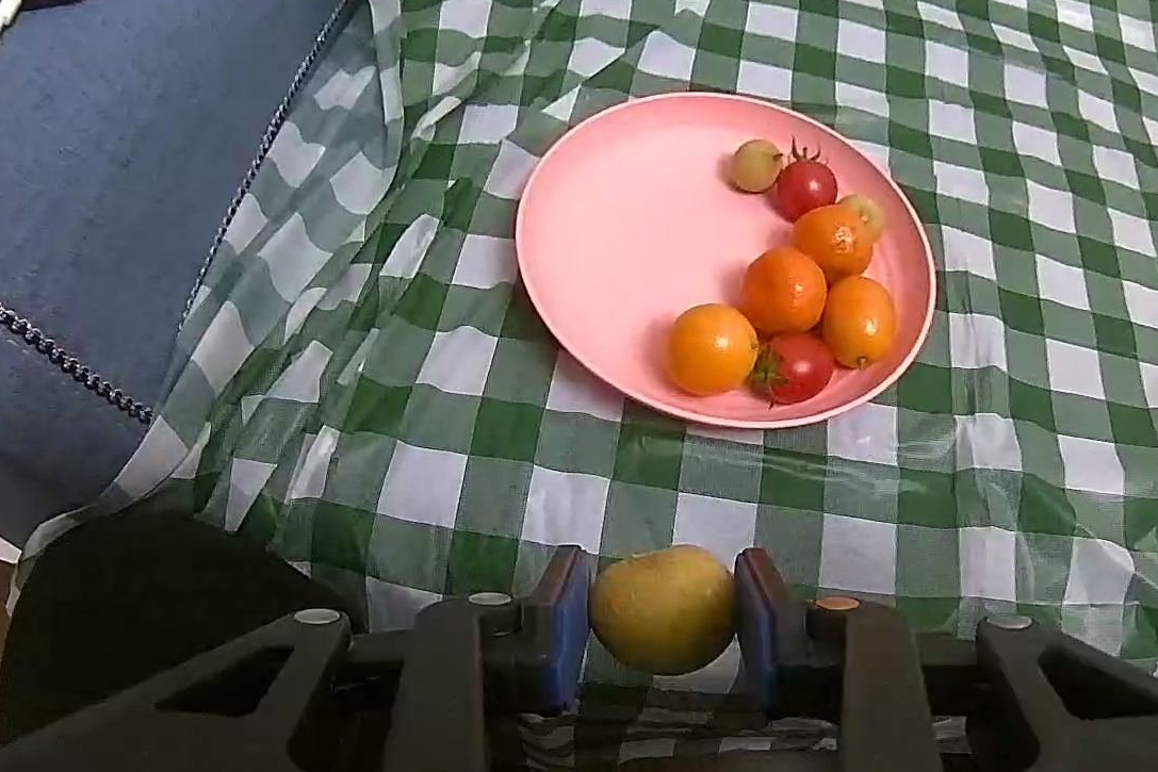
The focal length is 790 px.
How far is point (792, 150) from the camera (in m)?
0.411
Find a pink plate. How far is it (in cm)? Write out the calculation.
Position in the image: (603, 239)
Opposite edges: (522, 192), (928, 328)
Size in the image = √((928 - 522)² + (328 - 192)²) = 428 px
Physical size ≈ 19.8 cm
Distance = focal length · physical size / size in the image = 790 · 19.8 / 428 = 36.5 cm
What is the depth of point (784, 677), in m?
0.094
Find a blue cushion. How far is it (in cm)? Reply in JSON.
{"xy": [81, 175], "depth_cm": 22.1}
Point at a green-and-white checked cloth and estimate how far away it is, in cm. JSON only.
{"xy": [1061, 15], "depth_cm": 53.2}
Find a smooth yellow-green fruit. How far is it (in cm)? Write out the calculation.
Position in the image: (664, 608)
Opposite edges: (662, 548), (662, 675)
Size in the image = 675 - 548 = 127 px
Physical size ≈ 2.2 cm
Distance = focal length · physical size / size in the image = 790 · 2.2 / 127 = 13.7 cm
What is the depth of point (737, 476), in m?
0.330
